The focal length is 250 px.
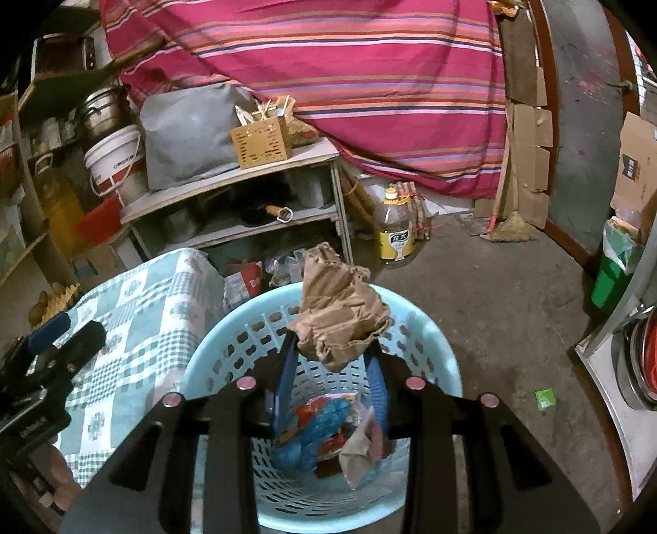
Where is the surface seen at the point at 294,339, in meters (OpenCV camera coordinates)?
(-0.016, 0.031, 0.110)

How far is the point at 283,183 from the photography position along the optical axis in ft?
2.892

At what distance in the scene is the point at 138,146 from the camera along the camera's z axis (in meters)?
0.751

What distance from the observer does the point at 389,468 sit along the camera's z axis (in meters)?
0.266

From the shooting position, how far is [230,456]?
0.044m

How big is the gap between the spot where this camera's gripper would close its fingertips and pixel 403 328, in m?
0.146

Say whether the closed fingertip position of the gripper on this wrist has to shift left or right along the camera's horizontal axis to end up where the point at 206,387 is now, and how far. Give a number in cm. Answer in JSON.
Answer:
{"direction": "left", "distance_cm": 12.6}

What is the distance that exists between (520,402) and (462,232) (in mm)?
935

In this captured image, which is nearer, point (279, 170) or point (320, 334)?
point (320, 334)

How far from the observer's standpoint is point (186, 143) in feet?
2.130

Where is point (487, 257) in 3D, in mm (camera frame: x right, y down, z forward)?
(747, -59, 1031)

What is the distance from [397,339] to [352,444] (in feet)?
0.473

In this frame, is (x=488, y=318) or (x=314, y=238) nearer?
(x=488, y=318)

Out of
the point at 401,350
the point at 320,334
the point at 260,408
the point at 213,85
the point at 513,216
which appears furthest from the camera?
the point at 513,216

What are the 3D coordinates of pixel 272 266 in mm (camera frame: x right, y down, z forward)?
(-220, -13, 956)

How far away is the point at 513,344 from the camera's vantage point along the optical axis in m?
0.673

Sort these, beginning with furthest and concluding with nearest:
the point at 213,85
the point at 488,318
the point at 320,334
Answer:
the point at 488,318
the point at 213,85
the point at 320,334

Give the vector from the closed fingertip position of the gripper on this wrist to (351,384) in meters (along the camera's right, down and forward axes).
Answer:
(0.034, 0.145, 0.243)

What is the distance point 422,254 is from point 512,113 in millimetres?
989

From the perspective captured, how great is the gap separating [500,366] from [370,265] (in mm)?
692

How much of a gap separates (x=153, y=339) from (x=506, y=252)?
1.356 metres

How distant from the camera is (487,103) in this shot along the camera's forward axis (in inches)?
33.87

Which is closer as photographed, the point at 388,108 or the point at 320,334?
the point at 320,334

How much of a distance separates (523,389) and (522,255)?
2.353 ft

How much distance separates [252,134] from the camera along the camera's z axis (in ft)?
2.050

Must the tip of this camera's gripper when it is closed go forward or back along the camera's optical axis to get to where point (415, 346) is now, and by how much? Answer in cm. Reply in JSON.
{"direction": "forward", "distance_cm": 11.1}

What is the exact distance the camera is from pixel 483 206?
48.61 inches
